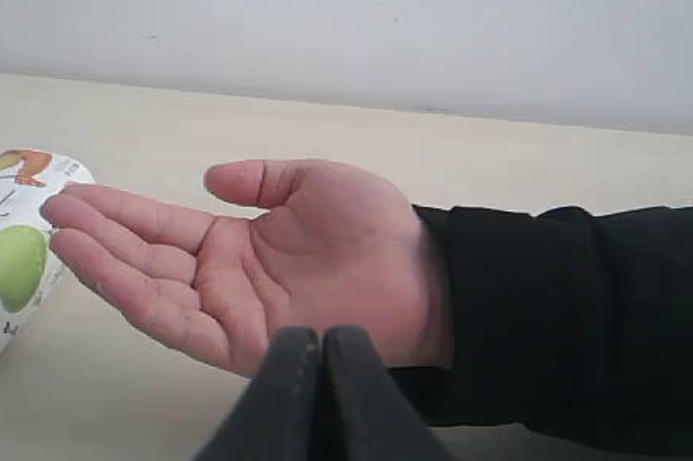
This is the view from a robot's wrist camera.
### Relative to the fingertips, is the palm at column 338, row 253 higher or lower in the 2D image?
higher

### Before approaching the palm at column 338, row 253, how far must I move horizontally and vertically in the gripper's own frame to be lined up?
right 0.8 centimeters, down 5.1 centimeters

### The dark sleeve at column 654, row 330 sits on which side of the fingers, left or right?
right

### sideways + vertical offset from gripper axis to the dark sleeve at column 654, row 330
right 11.5 centimeters, down 7.2 centimeters

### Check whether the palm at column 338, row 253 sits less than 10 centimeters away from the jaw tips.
no

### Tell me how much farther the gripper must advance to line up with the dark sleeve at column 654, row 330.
12.9 centimeters

